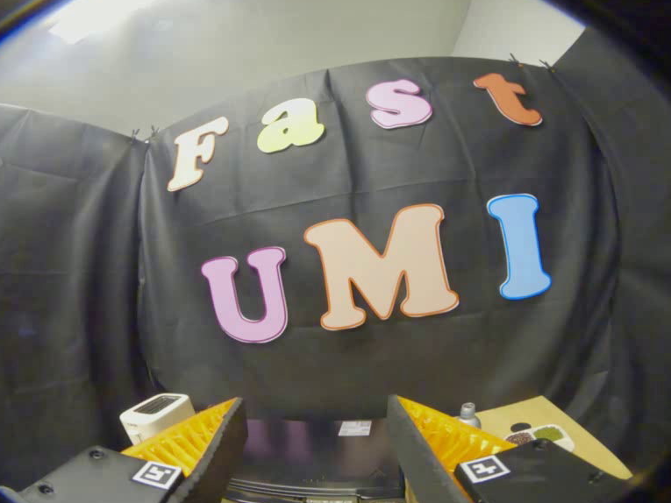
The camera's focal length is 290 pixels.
In this picture, how far from the camera is the surface at (526, 413)? Answer in centimeters. No need to be exact. Answer in a sentence.
I'd say 50 cm.
I'm trying to figure out if the surface at (267, 310) or the surface at (120, 166) is closer to the camera. Which? Tell me briefly.
Going with the surface at (267, 310).
What is the distance between the camera and the surface at (534, 403)? Answer in centimeters. No need to be exact. Tell me briefly.
Approximately 54 cm.
Depth estimate for the surface at (293, 224), please. Answer in centimeters. No need to be exact. Answer in a sentence.
I'd estimate 76 cm.
What is the depth value of the surface at (262, 159)? Answer in centimeters. No need to be exact. Answer in a sentence.
It's roughly 84 cm from the lens.
